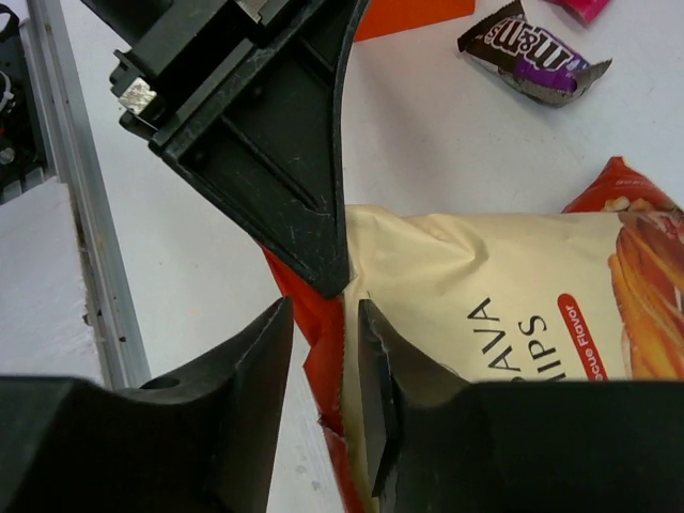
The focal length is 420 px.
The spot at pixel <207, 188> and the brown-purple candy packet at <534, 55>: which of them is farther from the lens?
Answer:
I'd go with the brown-purple candy packet at <534, 55>.
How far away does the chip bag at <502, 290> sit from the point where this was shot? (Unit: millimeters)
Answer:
The camera is 160 mm from the chip bag at <502, 290>.
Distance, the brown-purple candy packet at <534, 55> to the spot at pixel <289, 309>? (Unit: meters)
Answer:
It's about 0.281 m.
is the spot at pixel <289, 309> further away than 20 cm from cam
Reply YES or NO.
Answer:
NO
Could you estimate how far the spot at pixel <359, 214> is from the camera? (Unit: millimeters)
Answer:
Close to 174 mm.
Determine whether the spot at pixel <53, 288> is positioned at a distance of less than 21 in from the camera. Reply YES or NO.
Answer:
YES
